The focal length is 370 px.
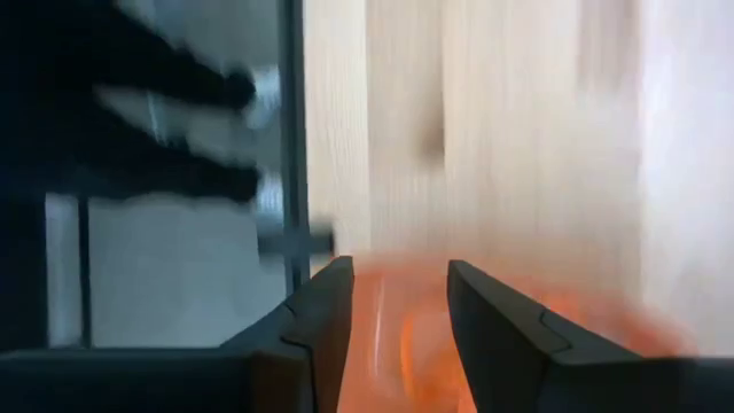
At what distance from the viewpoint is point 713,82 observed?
16.5 cm

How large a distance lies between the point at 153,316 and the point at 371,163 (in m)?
1.630

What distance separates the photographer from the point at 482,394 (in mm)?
82

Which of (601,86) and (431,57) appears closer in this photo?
(601,86)

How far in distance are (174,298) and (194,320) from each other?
12.6 cm

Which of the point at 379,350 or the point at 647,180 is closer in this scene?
the point at 647,180

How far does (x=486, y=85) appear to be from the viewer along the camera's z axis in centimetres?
20.2

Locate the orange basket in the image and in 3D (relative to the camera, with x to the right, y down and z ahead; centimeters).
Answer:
[400,321], at (1.9, 6.8, 22.4)

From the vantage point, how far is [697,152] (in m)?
0.168

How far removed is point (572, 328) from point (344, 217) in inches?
7.12

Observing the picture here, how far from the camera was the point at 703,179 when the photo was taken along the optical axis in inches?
6.61

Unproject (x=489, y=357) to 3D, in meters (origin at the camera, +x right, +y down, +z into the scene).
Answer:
(0.026, 0.031, 0.079)

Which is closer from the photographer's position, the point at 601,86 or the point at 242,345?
the point at 242,345

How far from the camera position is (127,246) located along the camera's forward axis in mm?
1553

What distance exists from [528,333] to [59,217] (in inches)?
83.90

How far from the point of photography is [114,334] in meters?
1.626

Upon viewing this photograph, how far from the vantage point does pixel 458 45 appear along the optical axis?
0.207 meters

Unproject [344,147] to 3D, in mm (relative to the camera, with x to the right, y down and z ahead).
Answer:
(-15, -39, 237)
